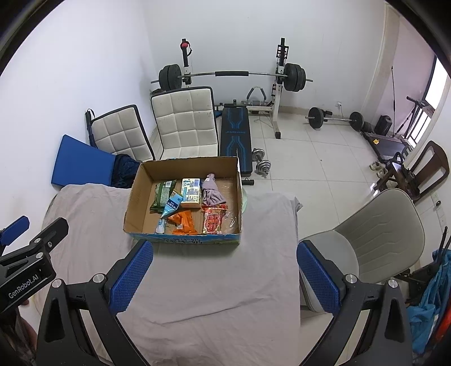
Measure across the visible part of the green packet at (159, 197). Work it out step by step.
Actual size: about 11.6 cm
Endpoints: (153, 211), (168, 180)
Size in pixels = sqrt((168 - 153)^2 + (211 - 180)^2) = 34 px
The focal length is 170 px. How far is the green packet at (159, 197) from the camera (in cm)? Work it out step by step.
Distance from the camera = focal length * actual size / size in pixels = 170 * 11.6 / 34 = 58.0 cm
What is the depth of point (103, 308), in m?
0.047
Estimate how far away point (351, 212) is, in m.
1.292
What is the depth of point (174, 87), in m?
1.528
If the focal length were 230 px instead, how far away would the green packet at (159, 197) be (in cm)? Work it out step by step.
Distance from the camera = focal length * actual size / size in pixels = 230 * 11.6 / 34 = 78.5 cm
